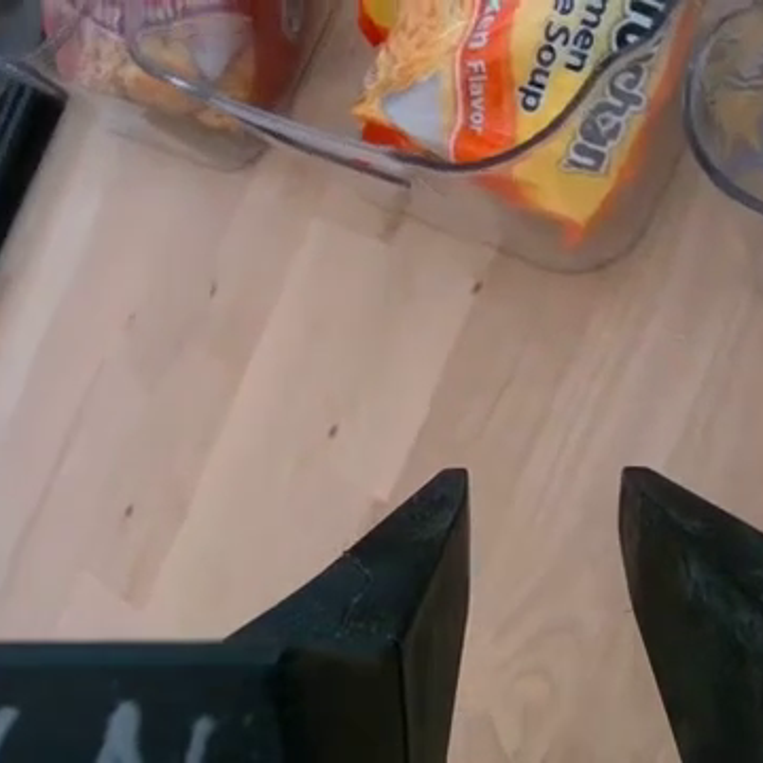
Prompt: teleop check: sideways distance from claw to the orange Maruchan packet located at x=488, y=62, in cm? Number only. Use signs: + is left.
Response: +1.0

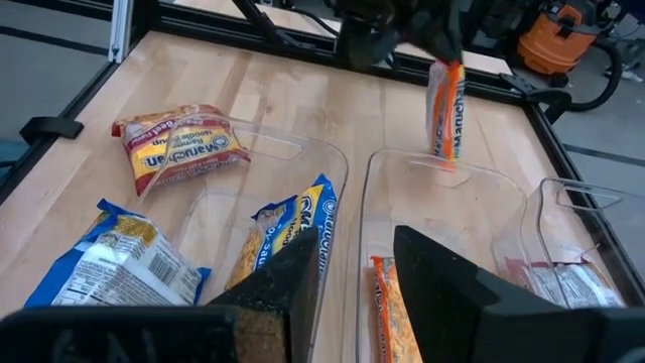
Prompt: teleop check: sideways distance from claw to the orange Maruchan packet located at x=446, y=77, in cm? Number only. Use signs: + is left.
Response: -13.2

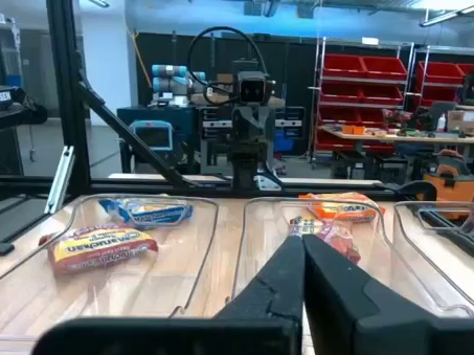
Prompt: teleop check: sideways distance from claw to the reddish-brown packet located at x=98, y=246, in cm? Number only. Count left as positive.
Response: +23.3

